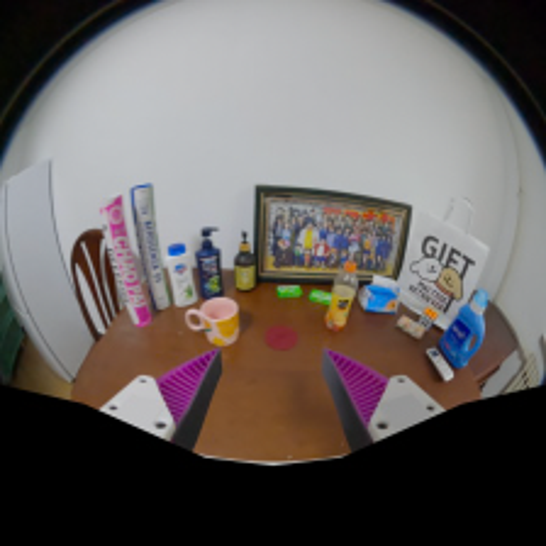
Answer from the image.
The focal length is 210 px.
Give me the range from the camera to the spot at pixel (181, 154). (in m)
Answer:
~0.653 meters
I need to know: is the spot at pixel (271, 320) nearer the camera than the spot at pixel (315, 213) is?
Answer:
yes
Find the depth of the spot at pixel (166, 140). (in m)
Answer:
~0.616 meters
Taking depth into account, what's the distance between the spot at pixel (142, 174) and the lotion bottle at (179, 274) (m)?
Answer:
~0.478 meters
